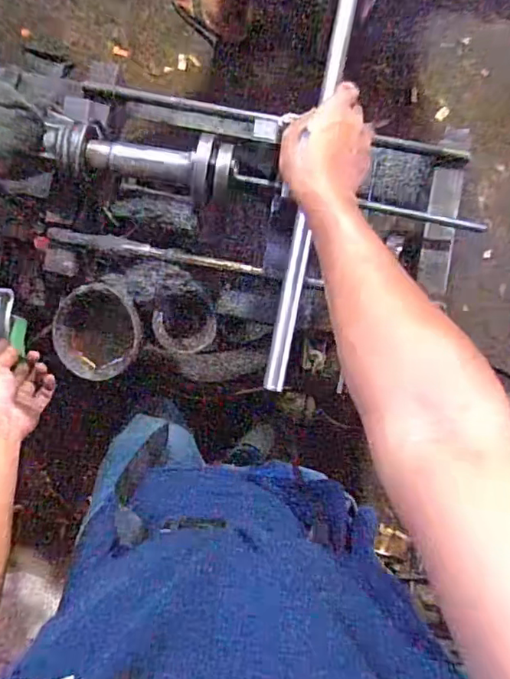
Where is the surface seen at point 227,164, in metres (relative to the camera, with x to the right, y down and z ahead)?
(-0.033, -0.207, 0.614)

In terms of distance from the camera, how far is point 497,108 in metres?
1.382

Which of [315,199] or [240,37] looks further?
[240,37]

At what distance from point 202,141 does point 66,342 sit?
32.1 cm

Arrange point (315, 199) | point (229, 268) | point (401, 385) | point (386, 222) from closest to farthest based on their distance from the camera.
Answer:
point (401, 385)
point (315, 199)
point (229, 268)
point (386, 222)

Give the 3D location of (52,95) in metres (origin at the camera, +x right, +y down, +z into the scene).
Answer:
(-0.462, -0.557, 1.179)

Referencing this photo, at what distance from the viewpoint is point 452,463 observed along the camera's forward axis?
271 mm

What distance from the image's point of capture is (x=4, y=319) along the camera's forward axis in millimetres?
724

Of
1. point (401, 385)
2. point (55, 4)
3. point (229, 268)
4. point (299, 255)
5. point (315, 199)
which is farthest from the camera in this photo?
point (55, 4)

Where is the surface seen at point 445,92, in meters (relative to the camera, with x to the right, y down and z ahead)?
(0.519, -0.675, 1.432)

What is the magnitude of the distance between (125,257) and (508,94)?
1.200 metres

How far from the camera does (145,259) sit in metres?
0.682

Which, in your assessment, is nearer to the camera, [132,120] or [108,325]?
[108,325]

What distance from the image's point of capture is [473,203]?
146.4 centimetres

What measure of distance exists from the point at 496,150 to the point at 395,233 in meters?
0.883

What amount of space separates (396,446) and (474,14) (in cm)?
150.9

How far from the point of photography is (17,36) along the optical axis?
1332 mm

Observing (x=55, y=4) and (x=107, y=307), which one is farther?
(x=55, y=4)

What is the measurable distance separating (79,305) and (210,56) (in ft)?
3.497

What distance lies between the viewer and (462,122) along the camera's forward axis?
1.408 m

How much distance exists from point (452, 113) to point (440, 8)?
0.267m

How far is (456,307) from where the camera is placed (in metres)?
1.409

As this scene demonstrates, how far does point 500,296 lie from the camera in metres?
1.423
